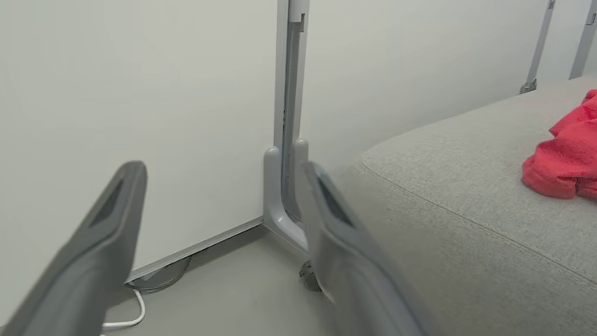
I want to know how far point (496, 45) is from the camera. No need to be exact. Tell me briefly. About 1257 millimetres.
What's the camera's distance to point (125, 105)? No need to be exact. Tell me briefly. Depth: 569 millimetres.
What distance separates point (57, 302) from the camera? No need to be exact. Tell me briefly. Somewhere near 62 millimetres.
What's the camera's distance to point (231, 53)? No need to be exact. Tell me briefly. Somewhere near 666 millimetres.
